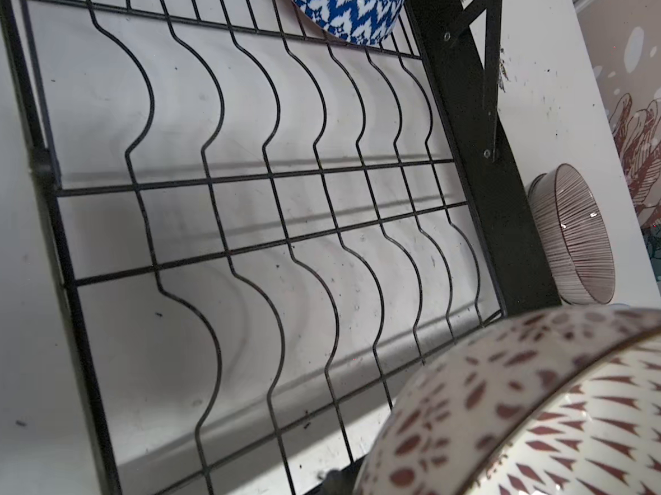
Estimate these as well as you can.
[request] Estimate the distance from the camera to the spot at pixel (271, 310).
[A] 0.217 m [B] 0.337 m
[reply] A
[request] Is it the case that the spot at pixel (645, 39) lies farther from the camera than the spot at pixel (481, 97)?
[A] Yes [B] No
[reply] A
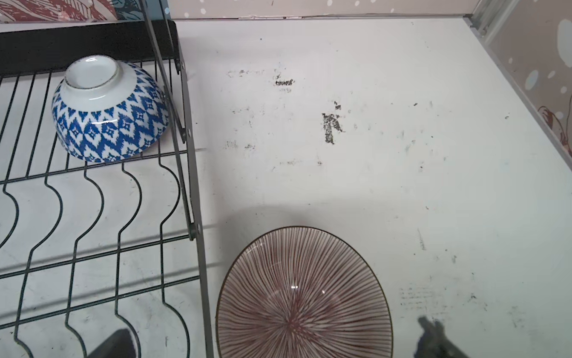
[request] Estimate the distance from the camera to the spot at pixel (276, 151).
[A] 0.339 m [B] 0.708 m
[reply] A
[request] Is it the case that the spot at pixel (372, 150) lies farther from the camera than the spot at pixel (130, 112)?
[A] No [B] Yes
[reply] B
